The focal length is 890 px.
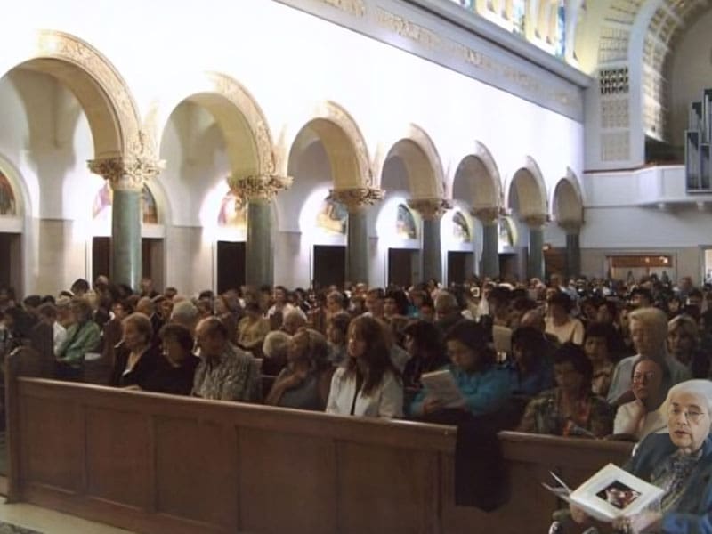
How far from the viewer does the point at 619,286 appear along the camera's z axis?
20172 mm

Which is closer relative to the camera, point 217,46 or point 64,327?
point 64,327

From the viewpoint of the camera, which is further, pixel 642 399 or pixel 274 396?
pixel 274 396

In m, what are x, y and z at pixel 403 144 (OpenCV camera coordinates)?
(1.04, -2.68, 19.47)

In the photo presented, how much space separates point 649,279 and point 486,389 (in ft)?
48.1

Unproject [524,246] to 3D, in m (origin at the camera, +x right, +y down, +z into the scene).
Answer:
(5.62, -0.67, 29.62)

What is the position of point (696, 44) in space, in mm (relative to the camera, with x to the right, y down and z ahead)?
(11718, -7674, 30594)

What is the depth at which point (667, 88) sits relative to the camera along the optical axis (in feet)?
102

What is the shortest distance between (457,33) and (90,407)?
16.4 metres

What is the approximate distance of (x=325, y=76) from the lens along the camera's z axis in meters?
16.2

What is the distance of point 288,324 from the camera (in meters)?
8.61

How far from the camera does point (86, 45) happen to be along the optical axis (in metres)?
11.8

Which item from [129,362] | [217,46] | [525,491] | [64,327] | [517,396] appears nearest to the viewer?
[525,491]

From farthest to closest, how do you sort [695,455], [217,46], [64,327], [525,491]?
1. [217,46]
2. [64,327]
3. [525,491]
4. [695,455]

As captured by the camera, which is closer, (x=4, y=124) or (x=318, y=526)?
(x=318, y=526)

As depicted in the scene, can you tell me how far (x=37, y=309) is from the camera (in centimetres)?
979

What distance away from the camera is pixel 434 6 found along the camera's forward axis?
1925cm

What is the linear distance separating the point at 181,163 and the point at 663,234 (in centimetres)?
1643

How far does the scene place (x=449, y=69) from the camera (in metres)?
20.3

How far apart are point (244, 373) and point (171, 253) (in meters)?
12.6

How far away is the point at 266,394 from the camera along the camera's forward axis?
6.24 m

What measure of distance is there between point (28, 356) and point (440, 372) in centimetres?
361

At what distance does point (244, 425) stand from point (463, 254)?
22.6 meters
